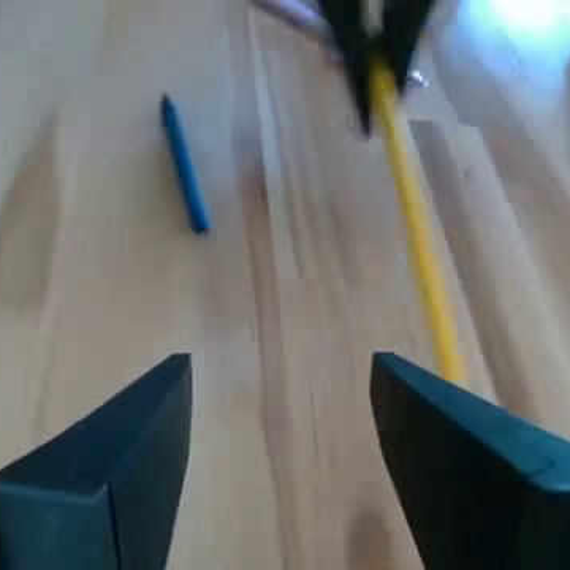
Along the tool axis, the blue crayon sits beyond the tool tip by 0.146 m.
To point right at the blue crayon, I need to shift 0.037 m to the left and 0.025 m up.
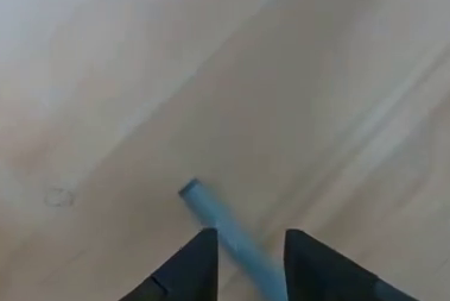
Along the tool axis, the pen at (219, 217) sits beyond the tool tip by 0.017 m.
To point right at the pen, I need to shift 0.011 m to the left and 0.002 m up.
